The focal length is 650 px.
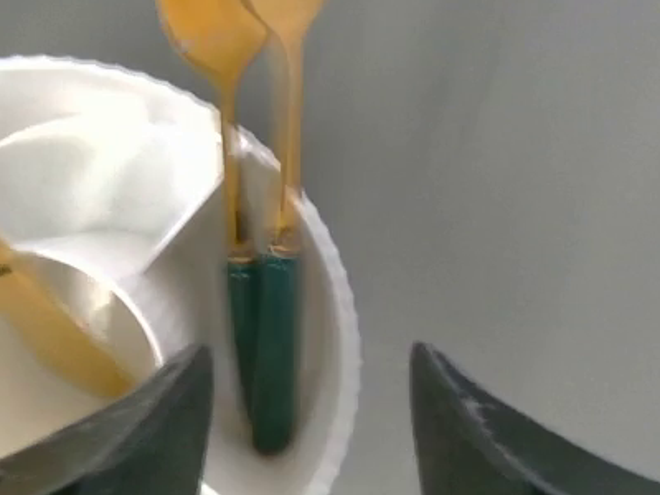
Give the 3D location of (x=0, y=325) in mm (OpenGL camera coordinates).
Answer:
(-76, -18, -148)

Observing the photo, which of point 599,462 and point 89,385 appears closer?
point 599,462

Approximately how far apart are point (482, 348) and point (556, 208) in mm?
65

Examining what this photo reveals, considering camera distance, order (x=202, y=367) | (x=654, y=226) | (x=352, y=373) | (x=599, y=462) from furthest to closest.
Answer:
(x=654, y=226) > (x=352, y=373) > (x=202, y=367) > (x=599, y=462)

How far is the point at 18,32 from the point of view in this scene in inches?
9.34

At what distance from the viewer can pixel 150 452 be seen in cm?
8.7

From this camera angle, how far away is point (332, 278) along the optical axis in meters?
0.163

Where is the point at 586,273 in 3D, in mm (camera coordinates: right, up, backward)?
(107, -11, -268)

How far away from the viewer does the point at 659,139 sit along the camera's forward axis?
0.268 m

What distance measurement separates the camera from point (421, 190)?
0.846 ft

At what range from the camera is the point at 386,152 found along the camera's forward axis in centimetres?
25.5

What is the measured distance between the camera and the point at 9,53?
23.7 cm

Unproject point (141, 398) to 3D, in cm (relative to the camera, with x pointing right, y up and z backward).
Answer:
(-3.1, -2.5, -10.6)

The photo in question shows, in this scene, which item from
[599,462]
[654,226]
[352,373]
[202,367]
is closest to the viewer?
[599,462]

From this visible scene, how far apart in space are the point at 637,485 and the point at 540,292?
200 millimetres

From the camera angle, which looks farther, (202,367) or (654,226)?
(654,226)

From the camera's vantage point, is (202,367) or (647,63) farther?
(647,63)

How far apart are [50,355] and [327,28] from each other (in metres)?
0.159

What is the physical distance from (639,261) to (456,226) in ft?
0.266

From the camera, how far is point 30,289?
0.426 ft

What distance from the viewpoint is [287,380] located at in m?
0.181

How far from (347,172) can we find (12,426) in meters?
0.149

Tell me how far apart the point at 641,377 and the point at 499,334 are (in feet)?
0.220
